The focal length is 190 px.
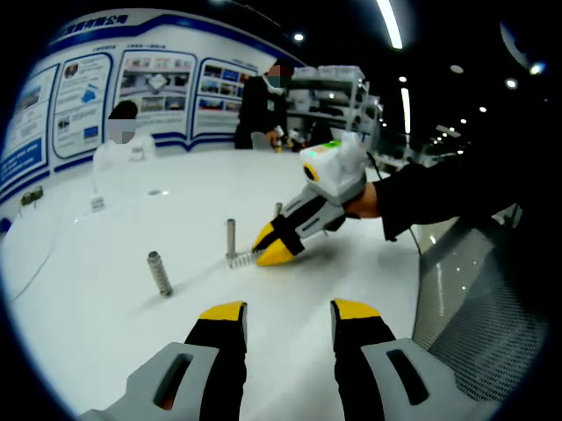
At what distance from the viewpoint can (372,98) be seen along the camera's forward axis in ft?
8.845

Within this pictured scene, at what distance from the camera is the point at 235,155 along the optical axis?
1.024 meters

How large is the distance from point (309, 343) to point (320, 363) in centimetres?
2.5

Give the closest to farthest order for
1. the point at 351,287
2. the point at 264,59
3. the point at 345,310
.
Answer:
the point at 345,310
the point at 351,287
the point at 264,59

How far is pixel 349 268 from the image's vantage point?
263 millimetres

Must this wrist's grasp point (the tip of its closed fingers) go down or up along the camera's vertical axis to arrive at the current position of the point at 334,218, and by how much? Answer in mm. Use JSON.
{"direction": "up", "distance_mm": 54}

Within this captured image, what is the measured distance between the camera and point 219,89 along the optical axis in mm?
1867

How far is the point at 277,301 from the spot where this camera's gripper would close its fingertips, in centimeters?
9.0

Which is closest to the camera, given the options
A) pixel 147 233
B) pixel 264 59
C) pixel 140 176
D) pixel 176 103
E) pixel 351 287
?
pixel 351 287

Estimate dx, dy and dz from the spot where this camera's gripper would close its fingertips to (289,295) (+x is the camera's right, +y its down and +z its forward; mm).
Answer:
(1, 36, 91)

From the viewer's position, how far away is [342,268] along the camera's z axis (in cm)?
26.1

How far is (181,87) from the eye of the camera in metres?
1.488

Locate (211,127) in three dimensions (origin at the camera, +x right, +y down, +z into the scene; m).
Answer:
(-0.951, -1.126, 2.075)

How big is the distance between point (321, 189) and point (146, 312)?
0.837 feet

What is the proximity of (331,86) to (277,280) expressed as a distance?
282.0 centimetres

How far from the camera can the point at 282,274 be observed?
0.236 m

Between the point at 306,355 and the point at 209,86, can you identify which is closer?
the point at 306,355

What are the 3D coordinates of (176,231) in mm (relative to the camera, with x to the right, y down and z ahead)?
(-188, 28, 281)

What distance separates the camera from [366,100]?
86.39 inches

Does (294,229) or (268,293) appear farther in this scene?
(294,229)

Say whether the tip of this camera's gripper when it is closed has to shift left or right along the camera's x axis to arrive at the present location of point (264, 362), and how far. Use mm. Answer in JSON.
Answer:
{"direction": "left", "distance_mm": 22}

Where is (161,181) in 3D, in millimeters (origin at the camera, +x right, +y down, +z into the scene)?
(-391, -105, 488)

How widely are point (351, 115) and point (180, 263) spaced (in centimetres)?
229.8

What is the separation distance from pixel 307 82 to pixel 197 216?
2762mm

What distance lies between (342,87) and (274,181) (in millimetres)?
2355

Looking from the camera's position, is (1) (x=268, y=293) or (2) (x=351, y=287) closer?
(1) (x=268, y=293)

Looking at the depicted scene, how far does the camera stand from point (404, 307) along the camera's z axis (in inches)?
7.57
